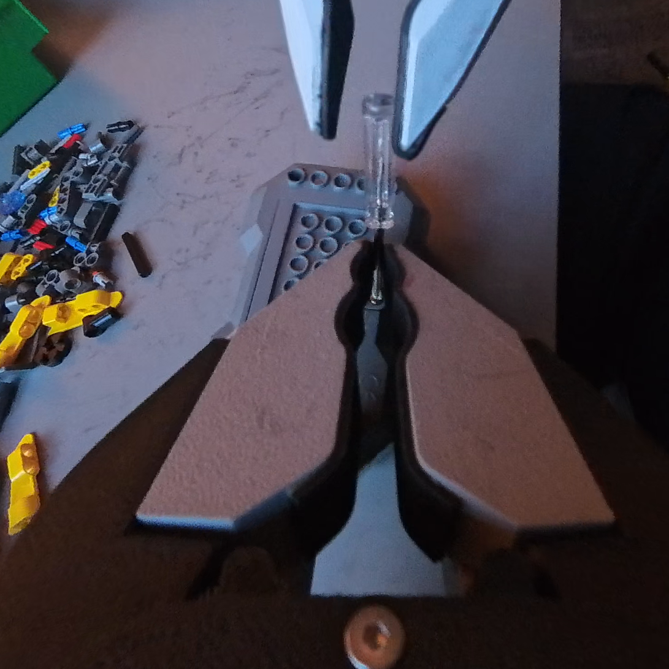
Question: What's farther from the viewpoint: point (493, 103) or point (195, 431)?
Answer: Point (493, 103).

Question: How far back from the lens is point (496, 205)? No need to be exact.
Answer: Close to 18 cm.

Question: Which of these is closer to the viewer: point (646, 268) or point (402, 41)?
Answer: I'd say point (402, 41).

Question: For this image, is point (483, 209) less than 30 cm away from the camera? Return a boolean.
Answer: true

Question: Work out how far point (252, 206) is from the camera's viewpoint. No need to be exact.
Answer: That's 17 cm.

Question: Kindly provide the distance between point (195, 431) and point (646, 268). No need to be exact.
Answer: approx 21 cm

